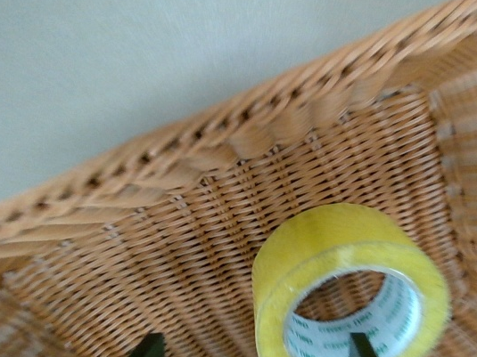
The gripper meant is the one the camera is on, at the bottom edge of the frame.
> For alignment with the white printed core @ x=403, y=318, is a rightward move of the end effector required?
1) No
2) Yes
2)
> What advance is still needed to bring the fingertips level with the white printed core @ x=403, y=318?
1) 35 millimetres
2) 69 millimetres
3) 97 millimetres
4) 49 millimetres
4)
